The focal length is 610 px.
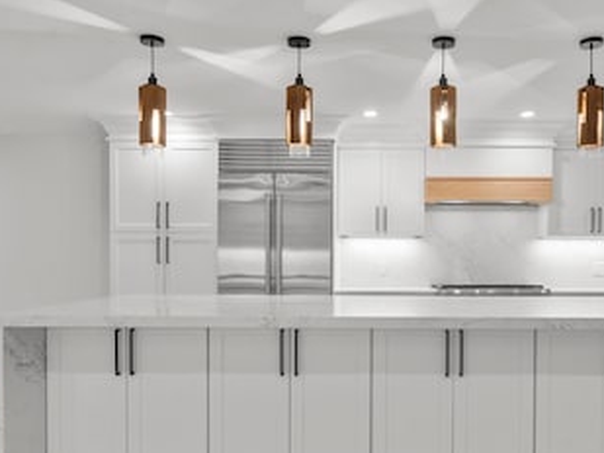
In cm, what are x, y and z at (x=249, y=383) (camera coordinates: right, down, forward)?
(-23, 72, 279)

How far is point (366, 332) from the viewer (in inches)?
107

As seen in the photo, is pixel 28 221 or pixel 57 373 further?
pixel 28 221

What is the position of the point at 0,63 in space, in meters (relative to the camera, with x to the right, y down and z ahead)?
(-1.76, -0.95, 4.00)

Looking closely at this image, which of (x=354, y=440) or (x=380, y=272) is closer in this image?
(x=354, y=440)

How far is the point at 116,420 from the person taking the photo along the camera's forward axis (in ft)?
9.37

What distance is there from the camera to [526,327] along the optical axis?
239 cm

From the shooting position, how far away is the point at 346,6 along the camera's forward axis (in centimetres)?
283

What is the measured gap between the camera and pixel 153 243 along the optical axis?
5.33 metres

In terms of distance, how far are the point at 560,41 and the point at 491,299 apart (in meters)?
1.41

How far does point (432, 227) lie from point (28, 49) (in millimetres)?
3427

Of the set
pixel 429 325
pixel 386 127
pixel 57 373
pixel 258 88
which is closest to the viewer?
pixel 429 325

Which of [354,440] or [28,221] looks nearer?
[354,440]

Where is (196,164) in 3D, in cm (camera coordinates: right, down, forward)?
(-85, -50, 532)

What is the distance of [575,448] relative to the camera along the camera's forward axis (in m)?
2.56

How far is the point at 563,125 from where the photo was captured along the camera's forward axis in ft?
16.5

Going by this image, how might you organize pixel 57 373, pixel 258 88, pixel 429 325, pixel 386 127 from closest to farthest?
pixel 429 325 < pixel 57 373 < pixel 258 88 < pixel 386 127

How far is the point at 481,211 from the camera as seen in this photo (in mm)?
5510

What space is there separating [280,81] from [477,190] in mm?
2080

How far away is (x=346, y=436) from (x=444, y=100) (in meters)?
1.60

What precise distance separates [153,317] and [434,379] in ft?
4.11

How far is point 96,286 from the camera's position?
19.7 feet

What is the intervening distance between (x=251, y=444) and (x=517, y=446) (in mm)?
1213
